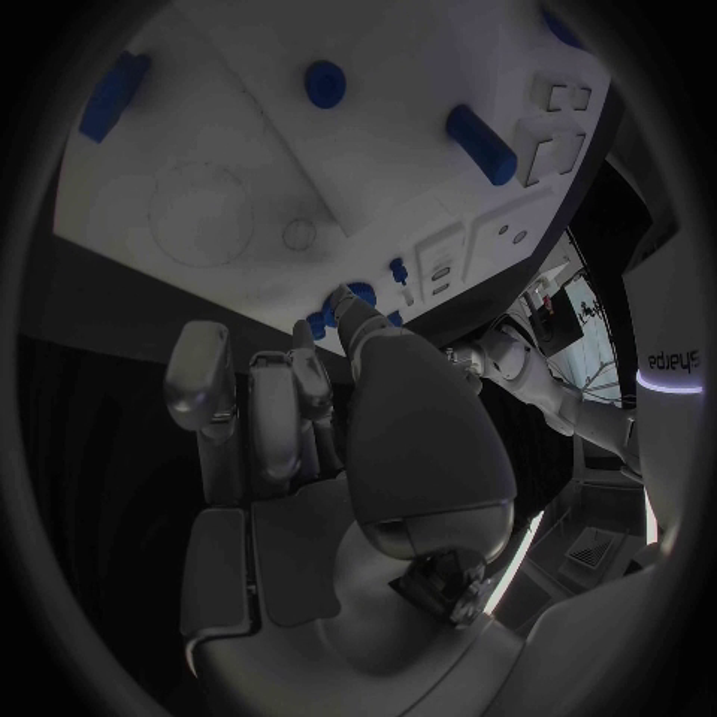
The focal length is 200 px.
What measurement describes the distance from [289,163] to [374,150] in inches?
1.70

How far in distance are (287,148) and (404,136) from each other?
0.058 metres

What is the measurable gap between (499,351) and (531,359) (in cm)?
9.0

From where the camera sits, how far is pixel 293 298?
0.577ft

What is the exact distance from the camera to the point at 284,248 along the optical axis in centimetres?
12.9

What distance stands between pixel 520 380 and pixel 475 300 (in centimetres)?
17.4

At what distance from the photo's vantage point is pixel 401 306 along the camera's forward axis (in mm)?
271

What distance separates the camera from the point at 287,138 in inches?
2.50

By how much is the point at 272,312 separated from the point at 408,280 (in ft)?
0.487

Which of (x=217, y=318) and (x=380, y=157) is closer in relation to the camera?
(x=380, y=157)

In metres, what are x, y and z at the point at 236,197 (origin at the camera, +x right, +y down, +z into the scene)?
(-0.063, -0.069, 0.085)

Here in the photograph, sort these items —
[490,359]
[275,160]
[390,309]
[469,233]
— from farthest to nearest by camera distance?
[490,359] > [390,309] > [469,233] > [275,160]

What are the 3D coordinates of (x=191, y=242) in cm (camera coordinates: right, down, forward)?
(-9.7, -5.6, 9.1)

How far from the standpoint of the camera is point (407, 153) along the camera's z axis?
8.4 cm

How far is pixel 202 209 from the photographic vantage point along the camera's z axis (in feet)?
0.263

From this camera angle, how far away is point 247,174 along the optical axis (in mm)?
78

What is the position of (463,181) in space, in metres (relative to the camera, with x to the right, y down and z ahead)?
(0.084, -0.108, 0.118)

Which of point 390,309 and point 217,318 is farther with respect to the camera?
point 390,309

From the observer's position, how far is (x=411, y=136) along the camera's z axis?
0.076m

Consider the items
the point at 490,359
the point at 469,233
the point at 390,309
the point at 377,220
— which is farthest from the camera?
the point at 490,359

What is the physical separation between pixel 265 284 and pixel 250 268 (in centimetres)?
2.0

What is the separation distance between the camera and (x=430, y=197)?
0.128 m

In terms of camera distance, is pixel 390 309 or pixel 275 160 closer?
pixel 275 160
